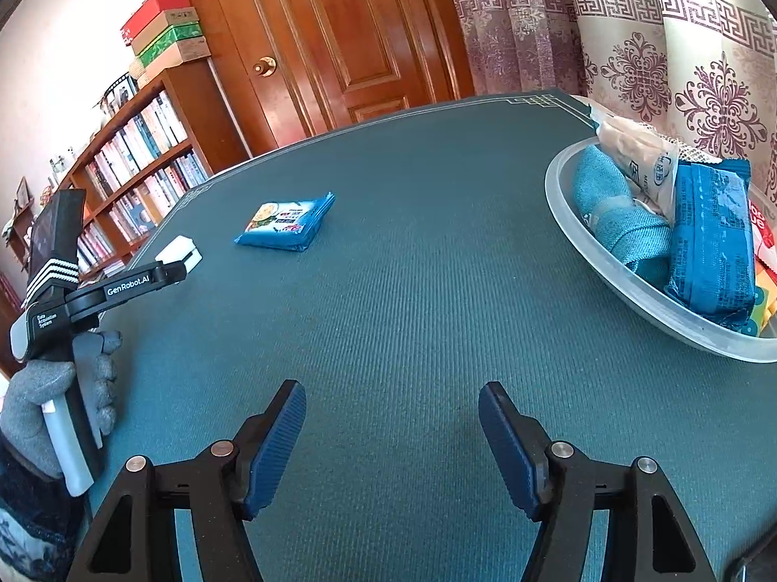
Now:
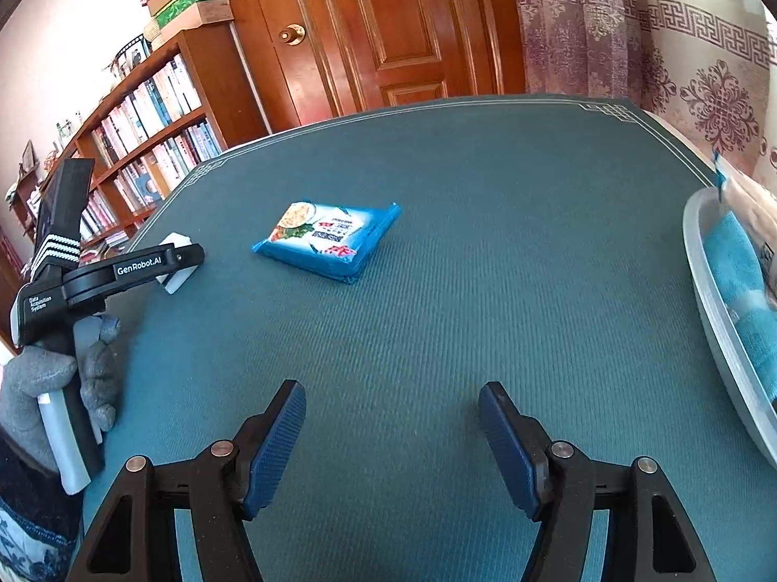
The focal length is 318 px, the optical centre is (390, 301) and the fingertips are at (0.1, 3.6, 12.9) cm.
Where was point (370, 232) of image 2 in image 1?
[312, 213]
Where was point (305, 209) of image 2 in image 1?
[272, 207]
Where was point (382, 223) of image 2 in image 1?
[323, 206]
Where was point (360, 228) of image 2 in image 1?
[307, 211]
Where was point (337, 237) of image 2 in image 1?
[291, 221]
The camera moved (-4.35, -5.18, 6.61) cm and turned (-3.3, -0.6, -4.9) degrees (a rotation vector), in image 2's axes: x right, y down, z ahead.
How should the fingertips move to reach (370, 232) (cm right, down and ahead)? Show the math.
In image 1: (312, 213)
Lens distortion: too large to triangulate
Estimated depth ≈ 18.0 cm
Right of the camera = (x - centre x) · depth / focal length = (370 - 390) · 18.0 / 318 = -1.1 cm
Down from the camera = (y - centre y) · depth / focal length = (232 - 301) · 18.0 / 318 = -3.9 cm
From the fingertips = (right, down, depth) - fingertips = (-1.1, -3.9, 18.0) - (0.1, 3.6, 12.9) = (-1.2, -7.5, 5.1) cm
Between the fingers? no
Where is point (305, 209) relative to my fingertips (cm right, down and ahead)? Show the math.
In image 1: (272, 207)
Lens distortion: too large to triangulate
Estimated depth ≈ 21.2 cm
Right of the camera ≈ -6.0 cm
Down from the camera ≈ -6.5 cm
From the fingertips = (right, down, depth) - fingertips = (-6.0, -6.5, 21.2) - (0.1, 3.6, 12.9) = (-6.1, -10.1, 8.3) cm
Between the fingers? no
